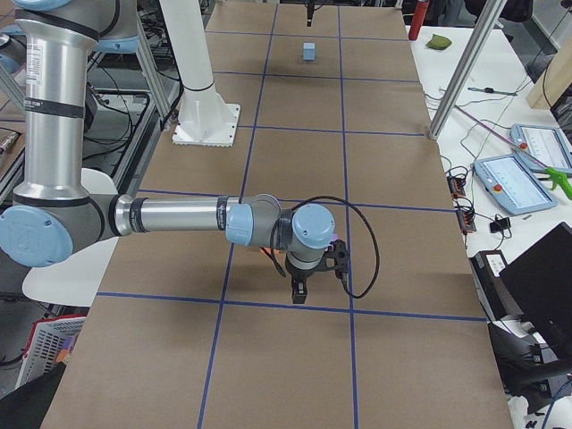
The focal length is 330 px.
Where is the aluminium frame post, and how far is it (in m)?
(468, 70), 1.150 m
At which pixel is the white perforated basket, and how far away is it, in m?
(48, 335), 1.642 m
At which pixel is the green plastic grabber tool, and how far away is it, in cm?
(557, 176), 132.8 cm
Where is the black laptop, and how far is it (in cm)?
(539, 281), 86.7 cm
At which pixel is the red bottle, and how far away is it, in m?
(419, 14), 1.967 m
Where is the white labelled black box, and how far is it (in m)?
(487, 267), 1.133 m
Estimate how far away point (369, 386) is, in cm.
88.9
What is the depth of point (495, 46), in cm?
207.2
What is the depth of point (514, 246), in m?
1.250
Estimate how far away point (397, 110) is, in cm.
155.4
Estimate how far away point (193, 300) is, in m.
1.021
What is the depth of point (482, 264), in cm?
115.0
